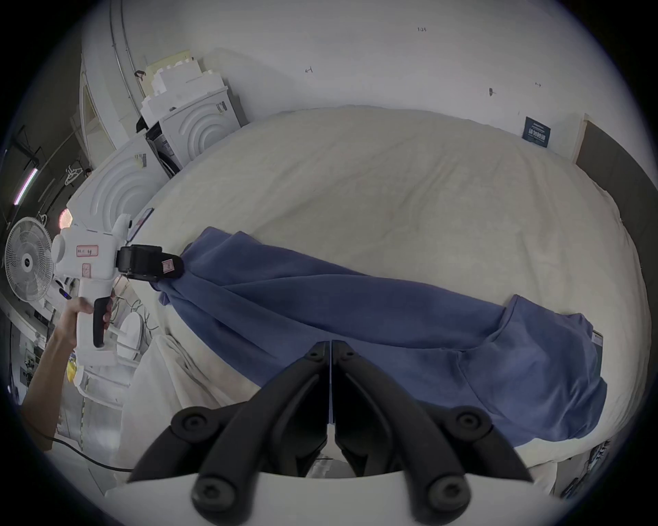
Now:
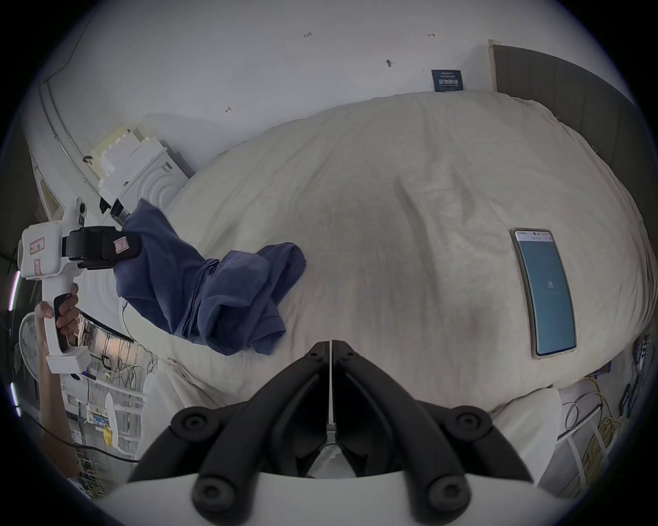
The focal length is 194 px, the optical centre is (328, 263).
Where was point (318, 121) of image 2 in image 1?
[411, 118]
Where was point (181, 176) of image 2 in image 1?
[234, 121]
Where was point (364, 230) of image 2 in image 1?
[492, 282]
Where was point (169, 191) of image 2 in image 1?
[215, 132]
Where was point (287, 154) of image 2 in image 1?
[382, 140]
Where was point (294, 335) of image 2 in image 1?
hidden
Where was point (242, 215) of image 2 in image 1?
[325, 190]
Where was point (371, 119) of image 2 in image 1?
[475, 143]
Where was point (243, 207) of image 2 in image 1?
[324, 180]
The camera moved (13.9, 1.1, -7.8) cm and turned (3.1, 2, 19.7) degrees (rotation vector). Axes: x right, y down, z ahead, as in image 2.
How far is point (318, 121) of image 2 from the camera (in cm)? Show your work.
Same point in image 1: (411, 118)
Lens distortion: too large to triangulate
Depth: about 67.4 cm
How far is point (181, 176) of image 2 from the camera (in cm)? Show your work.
Same point in image 1: (234, 121)
Lens distortion: too large to triangulate
Depth: about 113.2 cm
